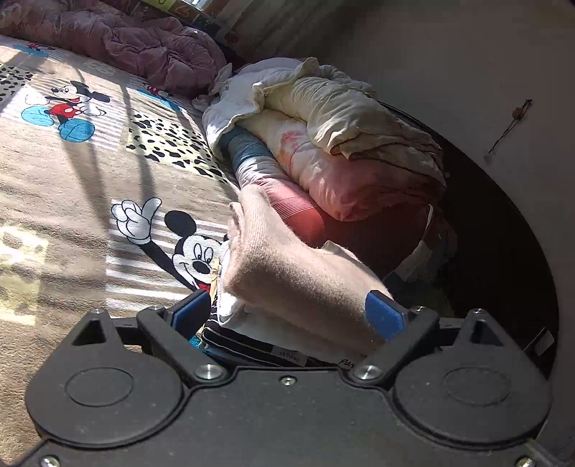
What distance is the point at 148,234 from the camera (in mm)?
362

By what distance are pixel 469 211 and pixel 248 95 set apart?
0.847 m

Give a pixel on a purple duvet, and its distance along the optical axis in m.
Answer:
(144, 47), 0.887 m

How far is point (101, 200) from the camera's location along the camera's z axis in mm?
332

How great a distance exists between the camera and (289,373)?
2.44 inches

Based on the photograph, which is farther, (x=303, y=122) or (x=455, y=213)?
(x=455, y=213)

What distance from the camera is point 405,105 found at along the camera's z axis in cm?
110.6

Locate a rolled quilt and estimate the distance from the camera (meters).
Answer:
(344, 151), 0.528 meters

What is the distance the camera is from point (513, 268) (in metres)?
0.647

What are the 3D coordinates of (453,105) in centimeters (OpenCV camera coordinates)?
(74.5, -57.6, 94.8)

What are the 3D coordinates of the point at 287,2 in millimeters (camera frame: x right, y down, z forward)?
(-8, -1377, 1169)

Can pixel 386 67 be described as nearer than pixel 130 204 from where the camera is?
No

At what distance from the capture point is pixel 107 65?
759 mm

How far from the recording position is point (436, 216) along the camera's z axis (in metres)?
0.597

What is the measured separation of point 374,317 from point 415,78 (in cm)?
138.7

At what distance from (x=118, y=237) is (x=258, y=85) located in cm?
58.7

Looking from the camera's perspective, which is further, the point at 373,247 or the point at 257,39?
the point at 257,39

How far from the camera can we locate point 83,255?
0.834ft

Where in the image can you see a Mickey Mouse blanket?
[90,186]

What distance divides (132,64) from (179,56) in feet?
0.743
